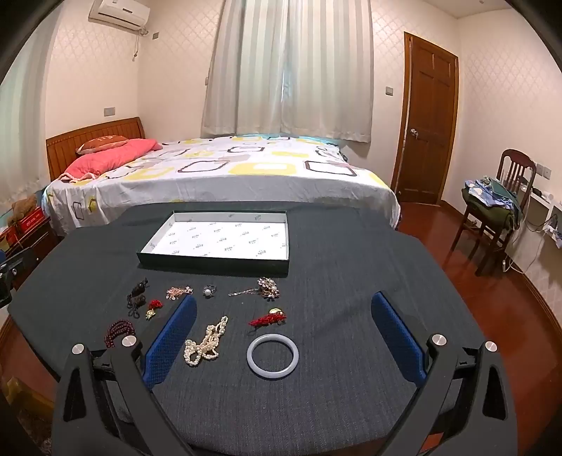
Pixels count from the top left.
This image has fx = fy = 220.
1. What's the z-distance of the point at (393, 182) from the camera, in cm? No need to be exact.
Depth: 213 cm.
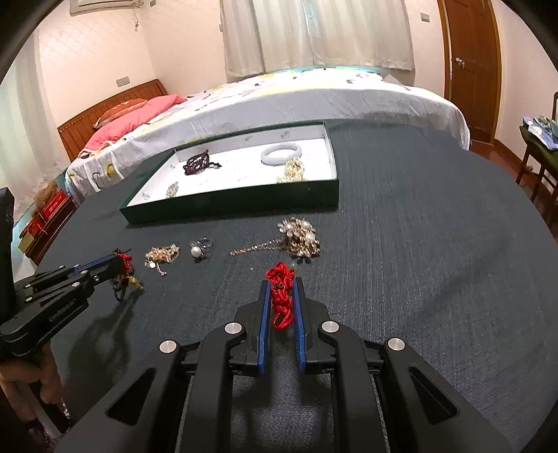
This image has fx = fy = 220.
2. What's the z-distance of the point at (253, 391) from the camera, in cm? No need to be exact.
Depth: 11 cm.
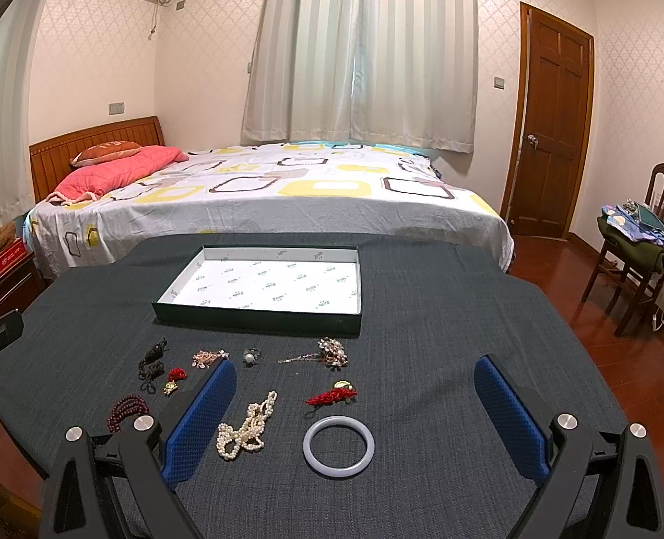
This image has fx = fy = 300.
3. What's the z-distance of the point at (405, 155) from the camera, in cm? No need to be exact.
Depth: 170 cm.
